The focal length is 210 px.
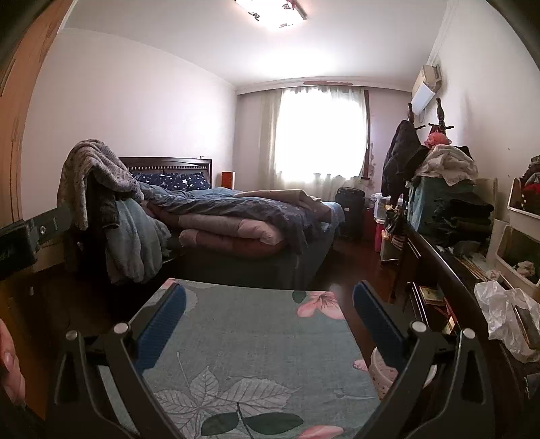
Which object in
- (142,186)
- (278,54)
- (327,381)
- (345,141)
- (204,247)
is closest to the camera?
(327,381)

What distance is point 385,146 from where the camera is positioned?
2.73m

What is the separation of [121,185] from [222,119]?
10.224 ft

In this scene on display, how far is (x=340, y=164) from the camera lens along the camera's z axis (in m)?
3.07

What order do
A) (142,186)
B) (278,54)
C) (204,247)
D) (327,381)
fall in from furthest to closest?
(278,54) > (142,186) > (204,247) > (327,381)

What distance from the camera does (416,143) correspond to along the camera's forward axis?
139.3 cm

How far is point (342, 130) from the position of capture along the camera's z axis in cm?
293.7

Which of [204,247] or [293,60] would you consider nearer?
[204,247]

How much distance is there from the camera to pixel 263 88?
10.604 feet

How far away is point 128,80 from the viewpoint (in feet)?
5.06

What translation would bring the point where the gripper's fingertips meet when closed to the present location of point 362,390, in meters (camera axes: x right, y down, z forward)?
(0.173, 0.284, 0.146)

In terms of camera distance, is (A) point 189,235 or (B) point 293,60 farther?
(B) point 293,60

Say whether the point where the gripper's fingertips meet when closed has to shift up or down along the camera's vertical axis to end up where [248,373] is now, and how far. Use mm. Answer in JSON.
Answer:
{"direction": "down", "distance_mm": 259}

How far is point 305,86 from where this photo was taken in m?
2.98

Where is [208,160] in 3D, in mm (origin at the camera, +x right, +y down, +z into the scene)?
(-1044, -1039, 3187)

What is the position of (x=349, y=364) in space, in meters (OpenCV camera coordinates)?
(0.166, 0.301, 0.349)

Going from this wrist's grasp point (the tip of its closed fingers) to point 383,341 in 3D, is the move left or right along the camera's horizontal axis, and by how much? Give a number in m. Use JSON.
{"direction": "right", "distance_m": 0.050}

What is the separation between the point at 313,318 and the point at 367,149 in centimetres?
304.0

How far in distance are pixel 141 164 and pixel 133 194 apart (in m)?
1.64

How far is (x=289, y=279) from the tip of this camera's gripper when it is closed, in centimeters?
84.9

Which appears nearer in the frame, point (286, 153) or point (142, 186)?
point (142, 186)

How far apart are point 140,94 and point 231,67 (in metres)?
1.54

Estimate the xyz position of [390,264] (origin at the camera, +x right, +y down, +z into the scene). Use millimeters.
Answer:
(1349, 451, 2049)

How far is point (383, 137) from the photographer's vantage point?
271.2cm

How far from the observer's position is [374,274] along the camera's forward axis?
6.190 ft

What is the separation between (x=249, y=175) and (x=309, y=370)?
3.58m

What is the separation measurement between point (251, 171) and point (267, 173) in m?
0.32
